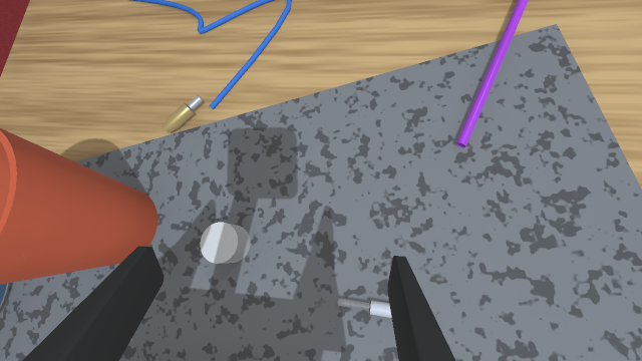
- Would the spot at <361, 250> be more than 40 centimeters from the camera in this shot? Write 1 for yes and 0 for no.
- 0
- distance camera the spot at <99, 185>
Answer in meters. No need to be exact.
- ~0.16 meters
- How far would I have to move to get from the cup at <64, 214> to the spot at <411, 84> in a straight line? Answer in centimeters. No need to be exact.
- ~20 centimeters
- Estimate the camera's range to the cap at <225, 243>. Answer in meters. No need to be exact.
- ~0.17 meters
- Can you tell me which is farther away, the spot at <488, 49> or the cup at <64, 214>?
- the spot at <488, 49>
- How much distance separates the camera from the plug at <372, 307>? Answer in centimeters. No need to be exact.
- ~16 centimeters
